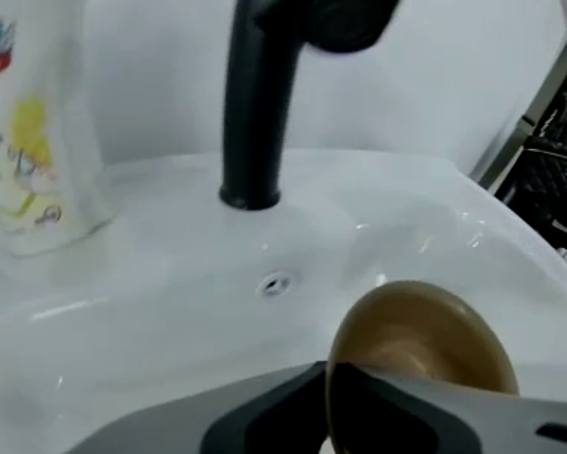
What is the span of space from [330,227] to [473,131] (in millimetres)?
380

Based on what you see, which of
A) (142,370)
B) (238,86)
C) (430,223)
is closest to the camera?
(238,86)

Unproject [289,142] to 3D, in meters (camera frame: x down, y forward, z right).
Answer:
(-0.093, 0.246, 0.005)

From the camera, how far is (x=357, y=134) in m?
0.263

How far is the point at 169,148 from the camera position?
0.700ft

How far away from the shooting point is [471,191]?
259 mm

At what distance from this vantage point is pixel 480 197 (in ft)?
0.823

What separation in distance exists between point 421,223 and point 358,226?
0.279 ft

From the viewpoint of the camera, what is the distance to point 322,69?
0.208m

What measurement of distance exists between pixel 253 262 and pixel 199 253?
0.033 metres

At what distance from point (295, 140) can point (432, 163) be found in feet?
0.694

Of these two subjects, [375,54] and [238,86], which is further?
[375,54]

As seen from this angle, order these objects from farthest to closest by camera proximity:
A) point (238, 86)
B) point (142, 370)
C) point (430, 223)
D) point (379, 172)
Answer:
point (379, 172) > point (430, 223) > point (142, 370) > point (238, 86)

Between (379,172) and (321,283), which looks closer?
(321,283)

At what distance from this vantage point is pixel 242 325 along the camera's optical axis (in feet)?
0.513

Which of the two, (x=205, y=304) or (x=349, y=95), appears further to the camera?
(x=349, y=95)

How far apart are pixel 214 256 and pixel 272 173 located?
2.61 inches

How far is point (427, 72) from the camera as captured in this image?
230 mm

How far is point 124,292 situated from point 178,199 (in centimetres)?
7.2

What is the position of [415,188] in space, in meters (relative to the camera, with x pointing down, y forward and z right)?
(-0.048, 0.230, 0.148)

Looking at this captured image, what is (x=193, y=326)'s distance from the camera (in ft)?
0.471

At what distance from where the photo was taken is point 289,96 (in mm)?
127

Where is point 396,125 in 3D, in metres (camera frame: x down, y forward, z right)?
(-0.141, 0.269, 0.144)
